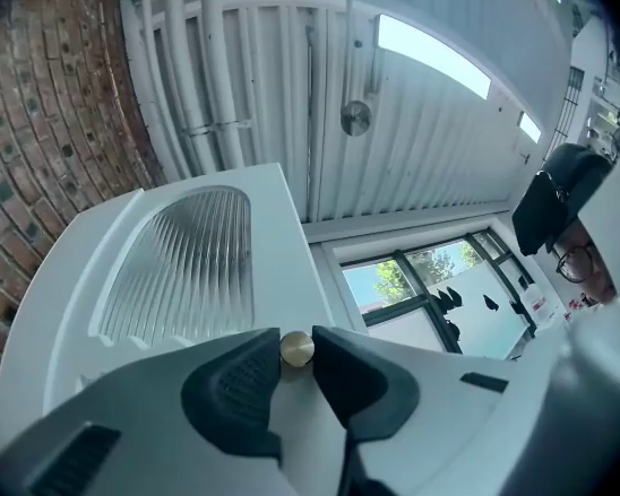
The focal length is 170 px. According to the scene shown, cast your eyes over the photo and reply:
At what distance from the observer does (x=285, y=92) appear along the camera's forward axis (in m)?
0.938

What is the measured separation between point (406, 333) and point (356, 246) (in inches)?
43.18

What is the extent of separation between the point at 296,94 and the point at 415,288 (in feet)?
7.640

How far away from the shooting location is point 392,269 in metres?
2.138

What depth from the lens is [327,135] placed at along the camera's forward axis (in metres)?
1.252

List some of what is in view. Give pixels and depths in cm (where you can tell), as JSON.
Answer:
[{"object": "cabinet door", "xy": [273, 219]}, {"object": "tiny round knob", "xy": [298, 349], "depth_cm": 10.0}]

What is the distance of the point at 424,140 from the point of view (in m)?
1.446

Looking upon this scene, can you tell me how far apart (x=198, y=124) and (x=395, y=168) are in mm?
1815

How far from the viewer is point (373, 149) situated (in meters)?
1.440

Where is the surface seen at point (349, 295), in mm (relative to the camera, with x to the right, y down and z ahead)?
(353, 428, 1498)

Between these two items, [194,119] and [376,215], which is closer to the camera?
[194,119]

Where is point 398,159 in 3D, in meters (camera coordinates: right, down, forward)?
(0.944, -0.919, 1.576)

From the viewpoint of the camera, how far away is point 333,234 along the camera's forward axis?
1.867 meters

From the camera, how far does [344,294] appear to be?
59.25 inches

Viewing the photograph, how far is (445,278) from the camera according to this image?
2054 millimetres

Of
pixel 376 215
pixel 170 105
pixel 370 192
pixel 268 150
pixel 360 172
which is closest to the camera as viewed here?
pixel 170 105

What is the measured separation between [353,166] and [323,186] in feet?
1.180

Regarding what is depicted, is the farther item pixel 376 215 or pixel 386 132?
pixel 376 215
